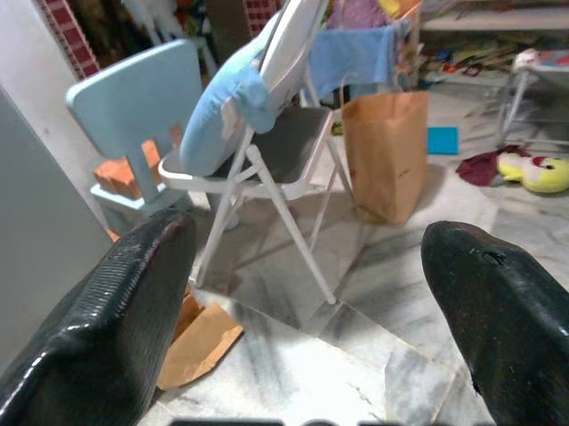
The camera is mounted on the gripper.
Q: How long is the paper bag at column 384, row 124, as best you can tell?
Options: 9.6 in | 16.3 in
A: 16.3 in
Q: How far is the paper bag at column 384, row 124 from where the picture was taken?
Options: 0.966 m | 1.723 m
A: 0.966 m
